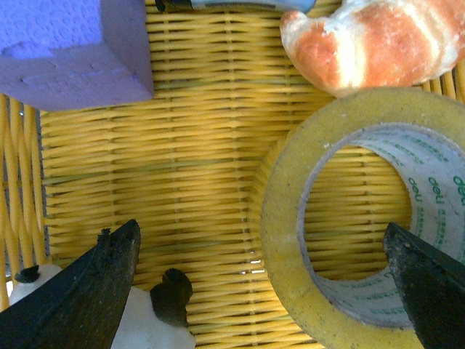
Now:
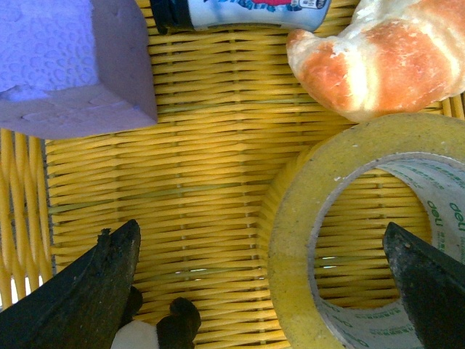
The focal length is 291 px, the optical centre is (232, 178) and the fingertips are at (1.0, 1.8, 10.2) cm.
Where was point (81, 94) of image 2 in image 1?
[85, 55]
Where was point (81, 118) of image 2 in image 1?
[80, 85]
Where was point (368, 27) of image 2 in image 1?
[357, 8]
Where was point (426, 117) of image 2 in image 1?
[408, 91]
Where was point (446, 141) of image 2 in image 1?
[426, 113]
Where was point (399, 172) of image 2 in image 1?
[383, 150]
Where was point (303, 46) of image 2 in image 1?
[296, 26]
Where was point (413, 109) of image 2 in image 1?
[396, 86]
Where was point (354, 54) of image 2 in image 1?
[344, 32]
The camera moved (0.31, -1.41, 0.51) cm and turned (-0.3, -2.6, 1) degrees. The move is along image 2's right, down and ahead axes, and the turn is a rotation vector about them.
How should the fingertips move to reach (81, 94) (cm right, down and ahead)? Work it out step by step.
In image 1: (85, 55)
Lens distortion: small
With the camera's turn undone = (85, 55) rotated by (0.3, 2.6, -1) degrees = (99, 58)
Parallax in y = 58 - 94 = -36 px
Pixels from centre = 58 - 178 = -120 px
Depth = (focal length · move down - pixels from centre · move ahead) / parallax = (291 · (-1.41) - (-120) · 0.51) / (-36) = (-410.31 - (-61.2)) / (-36) = -349.11 / (-36) = 9.7 cm
Right of the camera = (x - centre x) · depth / focal length = (81 - 232) · 9.7 / 291 = -5.0 cm
Down from the camera = (y - centre y) · depth / focal length = (94 - 178) · 9.7 / 291 = -2.8 cm
Offset = (right, down, depth) - fingertips = (-5.0, -2.8, 9.7) - (1.0, 1.8, 10.2) = (-6.0, -4.6, -0.5) cm
Is that point where the fingertips would close? no
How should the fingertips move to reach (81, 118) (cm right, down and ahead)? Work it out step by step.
In image 1: (80, 85)
Lens distortion: small
With the camera's turn undone = (80, 85) rotated by (0.3, 2.6, -1) degrees = (95, 88)
Parallax in y = 88 - 118 = -30 px
Pixels from centre = 88 - 178 = -90 px
Depth = (focal length · move down - pixels from centre · move ahead) / parallax = (291 · (-1.41) - (-90) · 0.51) / (-30) = (-410.31 - (-45.9)) / (-30) = -364.41 / (-30) = 12.1 cm
Right of the camera = (x - centre x) · depth / focal length = (81 - 232) · 12.1 / 291 = -6.3 cm
Down from the camera = (y - centre y) · depth / focal length = (118 - 178) · 12.1 / 291 = -2.5 cm
Offset = (right, down, depth) - fingertips = (-6.3, -2.5, 12.1) - (1.0, 1.8, 10.2) = (-7.3, -4.3, 1.9) cm
Is that point where the fingertips would close? no
